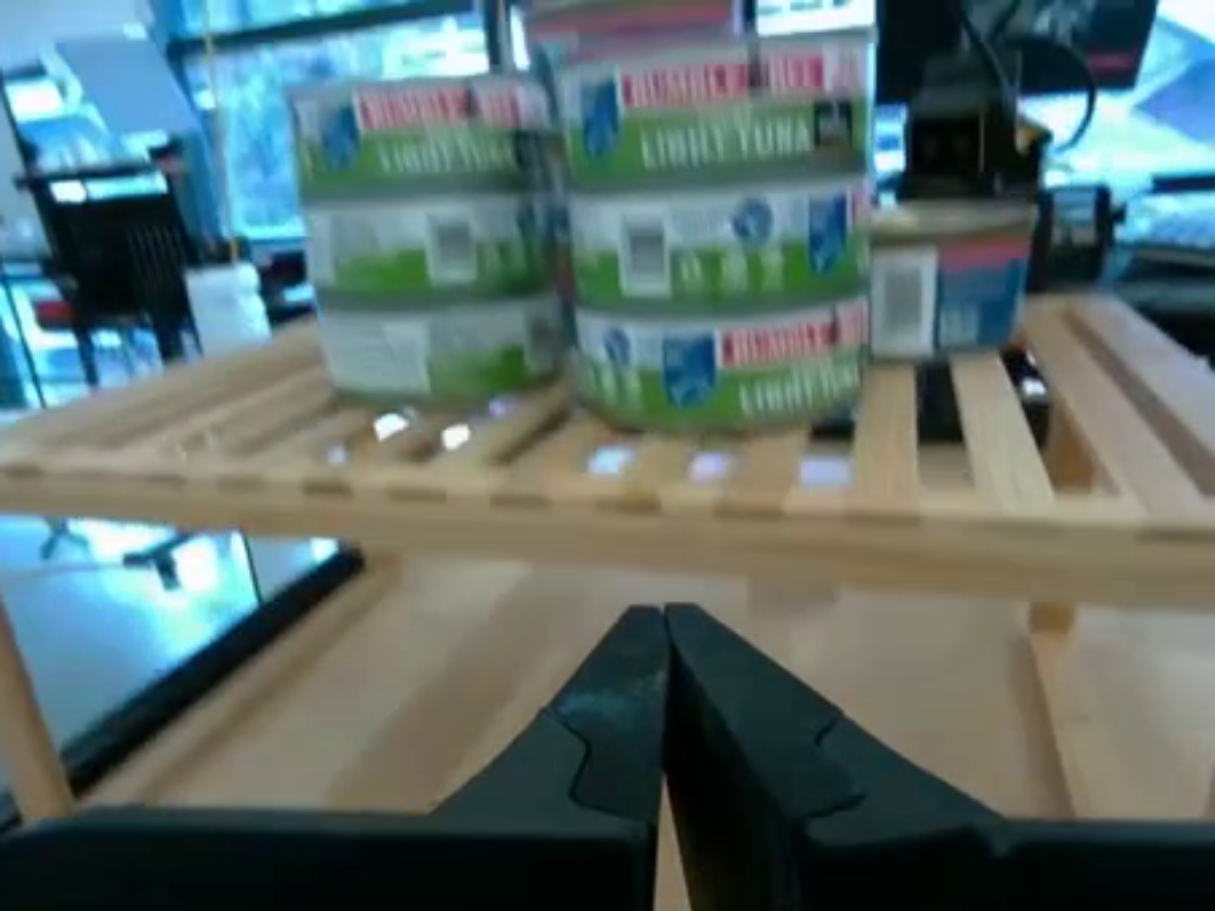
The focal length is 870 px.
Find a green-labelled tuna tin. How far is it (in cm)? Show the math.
Pixel: (745, 372)
Endpoints: (578, 373), (860, 362)
Apparent size = sqrt((860 - 578)^2 + (373 - 362)^2) = 282 px
Real size ≈ 8.2 cm
Depth = focal length * real size / apparent size = 870 * 8.2 / 282 = 25.3 cm
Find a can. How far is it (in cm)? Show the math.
Pixel: (947, 243)
Endpoints: (952, 202), (952, 350)
Apparent size = 350 - 202 = 148 px
Real size ≈ 5.0 cm
Depth = focal length * real size / apparent size = 870 * 5.0 / 148 = 29.4 cm
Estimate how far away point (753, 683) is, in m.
0.081
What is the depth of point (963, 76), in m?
0.515
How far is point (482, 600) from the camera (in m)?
0.485
